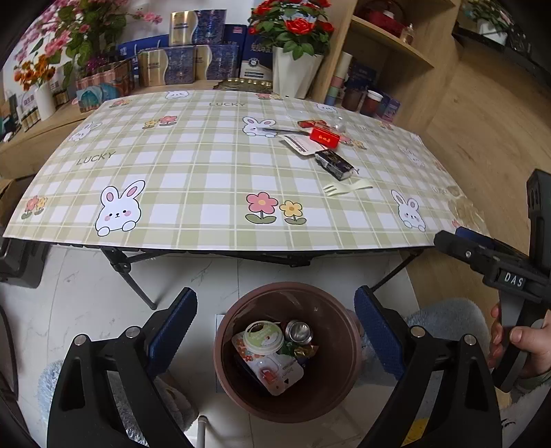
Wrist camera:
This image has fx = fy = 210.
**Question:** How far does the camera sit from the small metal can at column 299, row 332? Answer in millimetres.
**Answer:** 436 millimetres

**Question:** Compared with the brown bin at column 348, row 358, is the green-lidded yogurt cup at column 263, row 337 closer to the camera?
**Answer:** nope

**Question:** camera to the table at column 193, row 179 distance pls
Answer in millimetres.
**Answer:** 282 millimetres

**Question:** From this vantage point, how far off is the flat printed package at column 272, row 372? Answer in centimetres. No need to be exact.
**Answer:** 37 centimetres

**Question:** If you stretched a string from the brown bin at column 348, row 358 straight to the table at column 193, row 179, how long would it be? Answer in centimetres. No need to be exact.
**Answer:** 41 centimetres

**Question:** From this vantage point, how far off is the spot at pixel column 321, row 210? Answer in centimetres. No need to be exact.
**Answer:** 29 centimetres

